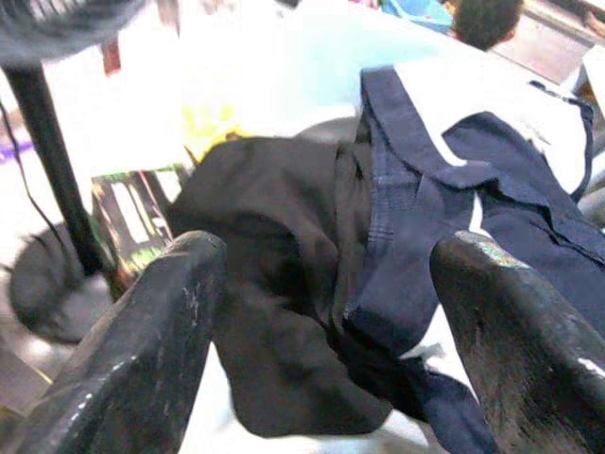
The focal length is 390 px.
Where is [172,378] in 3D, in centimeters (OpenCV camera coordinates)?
(-2.3, 2.6, 6.6)

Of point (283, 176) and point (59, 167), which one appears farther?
point (59, 167)

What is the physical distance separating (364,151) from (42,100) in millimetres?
391

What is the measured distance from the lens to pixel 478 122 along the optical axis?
1.089 ft

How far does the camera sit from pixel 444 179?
26.9cm

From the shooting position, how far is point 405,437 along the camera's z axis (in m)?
0.22

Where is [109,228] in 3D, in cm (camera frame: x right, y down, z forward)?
(-35.0, 0.1, 68.0)

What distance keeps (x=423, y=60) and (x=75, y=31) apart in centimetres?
30.3

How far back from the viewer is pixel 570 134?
39.8cm

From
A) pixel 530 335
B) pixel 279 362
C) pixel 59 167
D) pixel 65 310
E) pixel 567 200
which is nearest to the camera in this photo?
pixel 530 335

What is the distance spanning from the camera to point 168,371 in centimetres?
6.4

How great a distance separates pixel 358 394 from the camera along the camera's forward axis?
0.22m

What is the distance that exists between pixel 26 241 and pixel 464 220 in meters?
0.80

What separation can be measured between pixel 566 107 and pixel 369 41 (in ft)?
0.74

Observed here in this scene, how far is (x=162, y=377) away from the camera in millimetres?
62

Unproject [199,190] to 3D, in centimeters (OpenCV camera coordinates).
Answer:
(-7.6, -2.7, 27.4)

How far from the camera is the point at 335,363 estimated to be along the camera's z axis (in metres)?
0.23

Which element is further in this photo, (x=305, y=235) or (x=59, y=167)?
(x=59, y=167)

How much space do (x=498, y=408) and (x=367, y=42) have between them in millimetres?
400

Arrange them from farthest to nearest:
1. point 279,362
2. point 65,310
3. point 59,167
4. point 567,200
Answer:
1. point 65,310
2. point 59,167
3. point 567,200
4. point 279,362

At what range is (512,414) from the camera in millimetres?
69

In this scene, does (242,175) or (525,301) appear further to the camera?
(242,175)

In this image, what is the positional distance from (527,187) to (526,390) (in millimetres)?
253
